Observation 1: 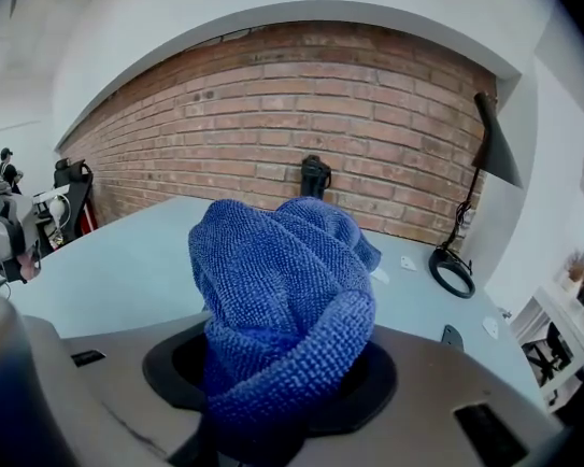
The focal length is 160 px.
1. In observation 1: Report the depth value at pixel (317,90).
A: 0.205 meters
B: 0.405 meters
B
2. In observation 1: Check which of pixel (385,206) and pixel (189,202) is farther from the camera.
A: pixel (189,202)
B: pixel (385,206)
A
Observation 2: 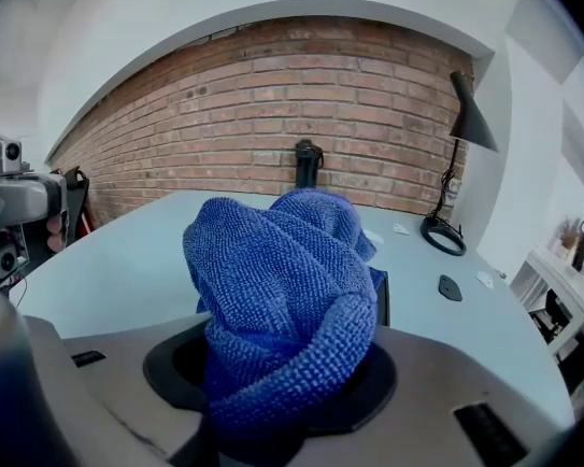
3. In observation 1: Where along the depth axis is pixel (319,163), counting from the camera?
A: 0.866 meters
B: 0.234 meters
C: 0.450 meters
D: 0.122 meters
C
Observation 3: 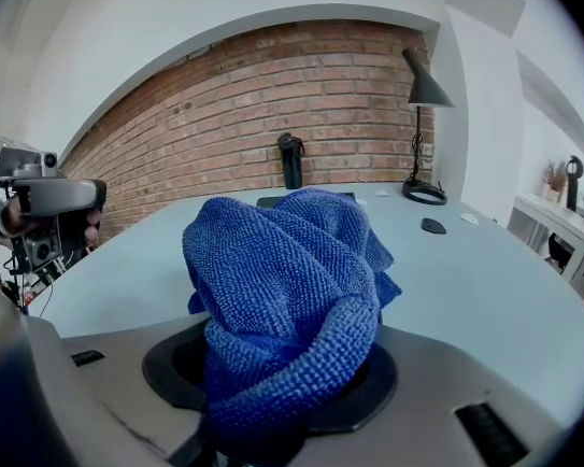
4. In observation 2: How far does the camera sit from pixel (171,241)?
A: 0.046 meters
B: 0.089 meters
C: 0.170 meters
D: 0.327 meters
D
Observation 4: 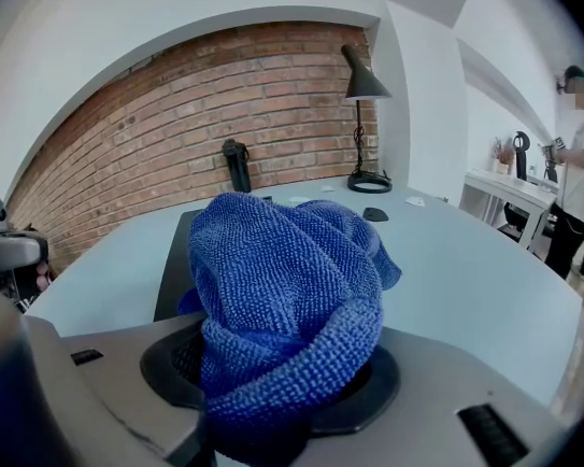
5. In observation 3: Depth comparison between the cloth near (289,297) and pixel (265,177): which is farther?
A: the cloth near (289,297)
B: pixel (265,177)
B
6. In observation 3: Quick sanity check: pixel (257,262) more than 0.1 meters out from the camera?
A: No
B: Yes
A
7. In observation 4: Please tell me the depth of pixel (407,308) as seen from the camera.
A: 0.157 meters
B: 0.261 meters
A
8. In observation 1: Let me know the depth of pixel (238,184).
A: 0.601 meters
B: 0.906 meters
A
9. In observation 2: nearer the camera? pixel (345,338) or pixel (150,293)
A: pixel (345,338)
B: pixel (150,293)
A
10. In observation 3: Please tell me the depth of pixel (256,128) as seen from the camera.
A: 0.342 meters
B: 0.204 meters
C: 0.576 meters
C
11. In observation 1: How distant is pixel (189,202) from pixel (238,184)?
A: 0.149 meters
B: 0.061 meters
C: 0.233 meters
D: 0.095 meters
C
